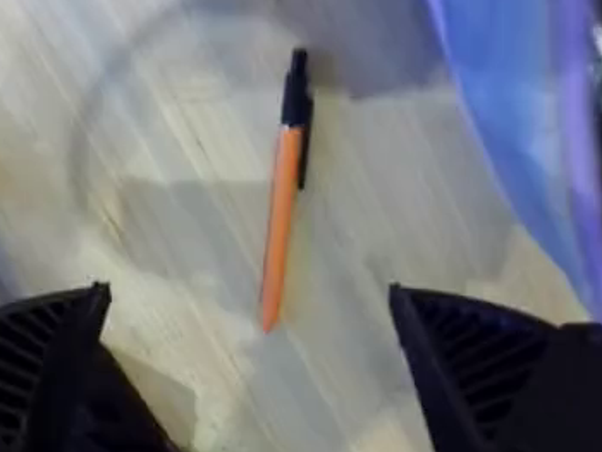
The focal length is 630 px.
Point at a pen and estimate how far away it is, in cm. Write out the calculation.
Pixel: (282, 203)
Endpoints: (270, 329), (304, 51)
Size in the image = √((304 - 270)² + (329 - 51)²) = 280 px
Actual size ≈ 14.4 cm
Distance from the camera = focal length · actual size / size in the image = 630 · 14.4 / 280 = 32.4 cm
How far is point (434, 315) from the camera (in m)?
0.16
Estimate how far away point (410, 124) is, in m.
0.29
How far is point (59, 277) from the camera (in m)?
0.34
